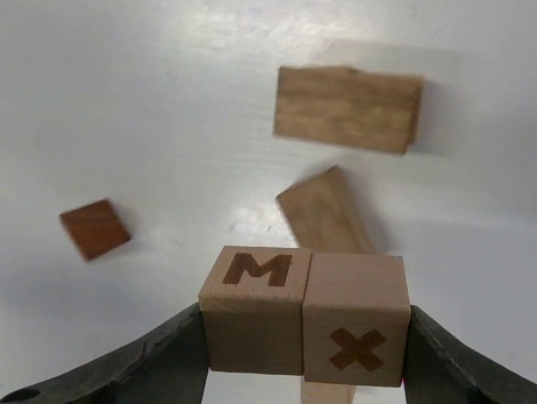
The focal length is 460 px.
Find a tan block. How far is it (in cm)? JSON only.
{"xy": [330, 397], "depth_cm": 26.3}
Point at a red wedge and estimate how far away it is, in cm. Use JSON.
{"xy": [94, 228], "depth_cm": 26.6}
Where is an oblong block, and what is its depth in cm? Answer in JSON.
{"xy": [324, 208], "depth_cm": 22.8}
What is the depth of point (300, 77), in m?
0.194
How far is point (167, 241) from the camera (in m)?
0.286
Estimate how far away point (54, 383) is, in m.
0.084
